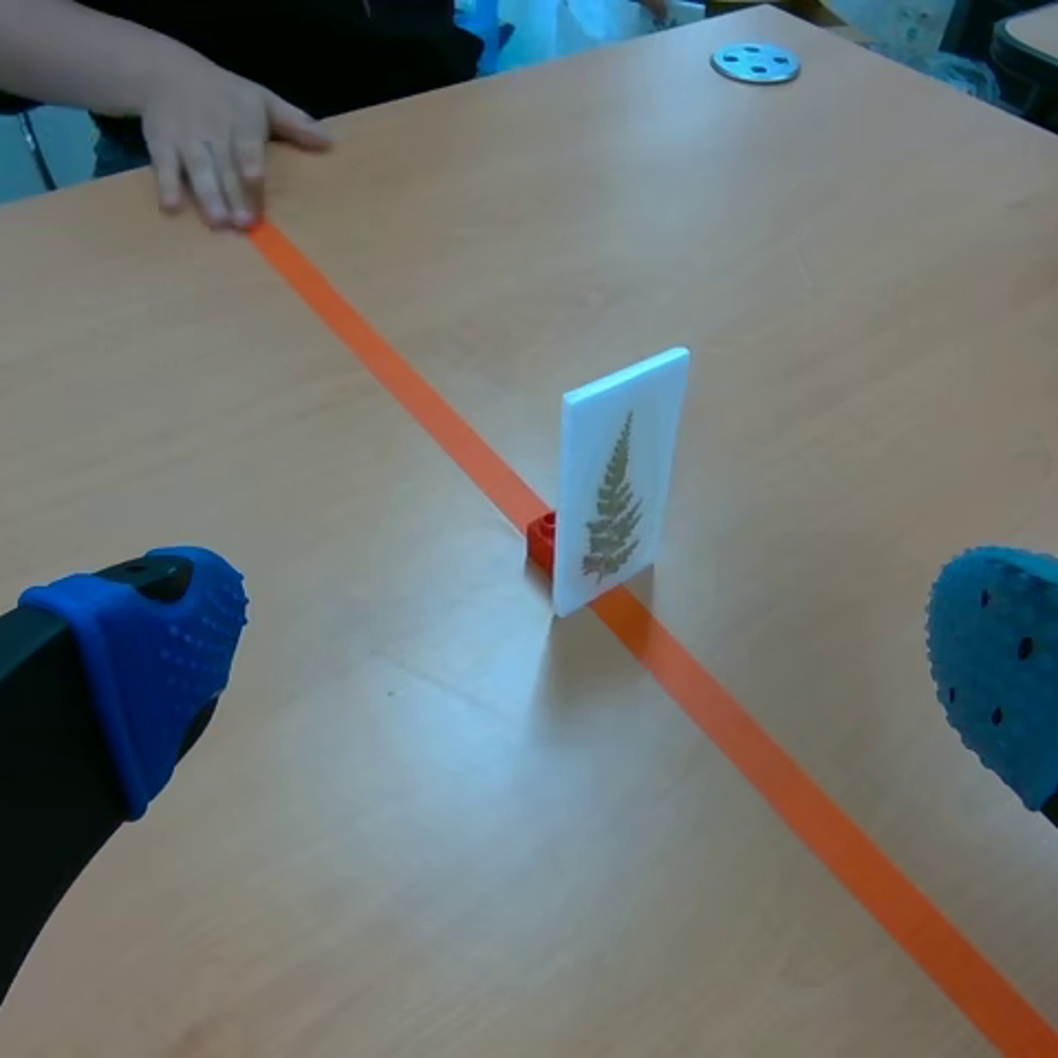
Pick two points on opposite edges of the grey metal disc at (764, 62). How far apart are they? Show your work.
Real size: about 7.5 cm
Opposite edges: (713, 62), (799, 62)
Size in pixels = 799 - 713 = 86 px
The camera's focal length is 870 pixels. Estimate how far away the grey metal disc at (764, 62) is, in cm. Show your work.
Distance = focal length * real size / size in pixels = 870 * 7.5 / 86 = 75.9 cm
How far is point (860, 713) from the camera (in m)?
0.344
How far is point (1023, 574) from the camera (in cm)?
9.1
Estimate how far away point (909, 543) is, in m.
0.402
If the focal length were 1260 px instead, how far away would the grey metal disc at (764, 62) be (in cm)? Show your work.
Distance = focal length * real size / size in pixels = 1260 * 7.5 / 86 = 109.9 cm
